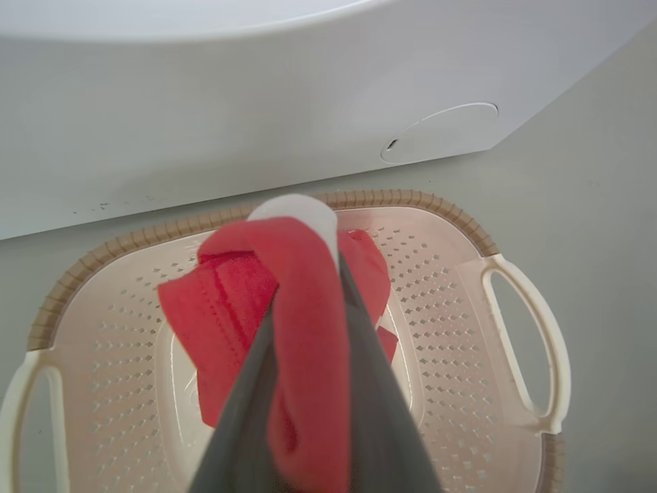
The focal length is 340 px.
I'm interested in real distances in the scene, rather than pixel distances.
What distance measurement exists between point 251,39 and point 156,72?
5.3 cm

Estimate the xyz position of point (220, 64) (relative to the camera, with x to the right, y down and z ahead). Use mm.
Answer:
(-57, -97, 175)

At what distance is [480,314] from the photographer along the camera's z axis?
10.70 inches

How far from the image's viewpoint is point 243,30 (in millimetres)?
160

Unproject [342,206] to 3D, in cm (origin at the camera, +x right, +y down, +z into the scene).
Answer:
(0.9, -2.8, 23.6)

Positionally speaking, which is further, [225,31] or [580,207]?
[580,207]

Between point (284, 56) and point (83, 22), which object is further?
point (284, 56)

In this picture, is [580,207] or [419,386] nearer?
[419,386]

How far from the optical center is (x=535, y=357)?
14.96 inches

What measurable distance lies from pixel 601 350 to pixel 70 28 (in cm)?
54.9

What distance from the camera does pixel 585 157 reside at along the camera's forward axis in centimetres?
46.0

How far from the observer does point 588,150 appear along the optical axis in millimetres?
464

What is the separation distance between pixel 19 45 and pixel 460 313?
325mm

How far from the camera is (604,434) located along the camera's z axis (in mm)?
375

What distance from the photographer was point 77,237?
1.127ft

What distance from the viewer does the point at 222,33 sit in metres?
0.158

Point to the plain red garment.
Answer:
[210, 307]

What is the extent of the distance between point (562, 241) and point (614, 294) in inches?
3.53
